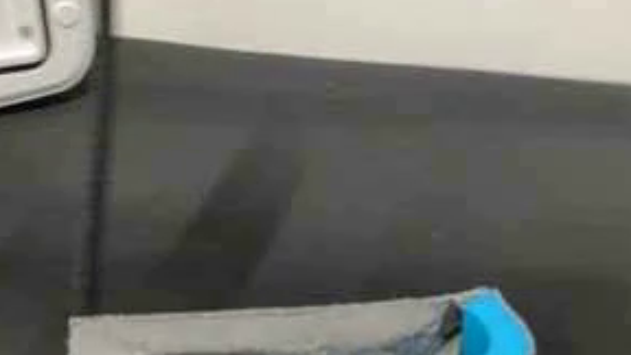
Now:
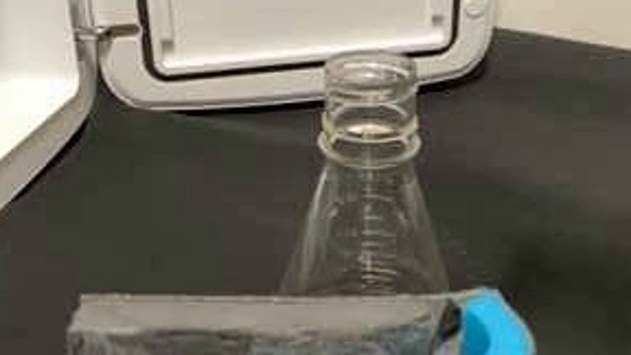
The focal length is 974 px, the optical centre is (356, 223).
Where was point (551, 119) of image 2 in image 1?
[153, 129]
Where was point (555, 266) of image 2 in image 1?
[120, 284]
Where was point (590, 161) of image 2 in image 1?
[185, 169]
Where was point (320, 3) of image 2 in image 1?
out of view
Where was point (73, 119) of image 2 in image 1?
out of view
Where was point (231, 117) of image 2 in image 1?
out of view
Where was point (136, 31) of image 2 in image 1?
out of view
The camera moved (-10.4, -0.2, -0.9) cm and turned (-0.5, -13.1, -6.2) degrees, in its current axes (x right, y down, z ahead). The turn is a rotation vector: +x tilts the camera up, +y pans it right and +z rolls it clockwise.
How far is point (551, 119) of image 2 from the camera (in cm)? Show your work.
Same point in image 1: (153, 129)
Lens distortion: small
With the camera's turn undone = (153, 129) rotated by (0.5, 13.1, 6.2) degrees = (390, 113)
Parallax in x = 390 - 551 = -161 px
Pixels from centre = 390 - 356 = 34 px
Depth = (focal length * move right - pixels from centre * move ahead) / parallax = (974 * (-10.4) - 34 * (-0.9)) / (-161) = (-10129.6 - (-30.6)) / (-161) = -10099 / (-161) = 62.7 cm
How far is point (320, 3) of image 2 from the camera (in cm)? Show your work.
Same point in image 1: out of view, so can't triangulate
Estimated depth ~ 64.4 cm
